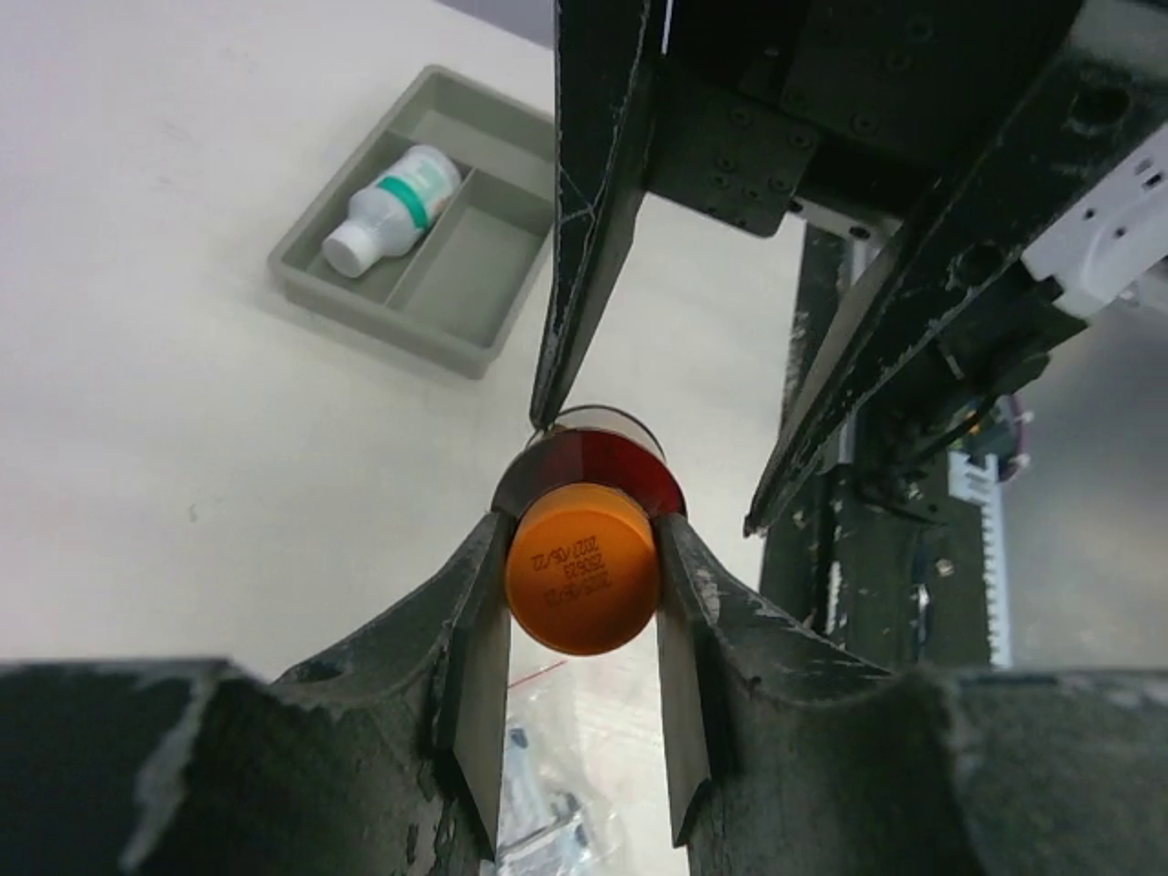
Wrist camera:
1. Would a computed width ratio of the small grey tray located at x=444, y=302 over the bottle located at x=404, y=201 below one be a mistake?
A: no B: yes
B
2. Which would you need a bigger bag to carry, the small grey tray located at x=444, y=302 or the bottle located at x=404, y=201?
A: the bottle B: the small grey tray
B
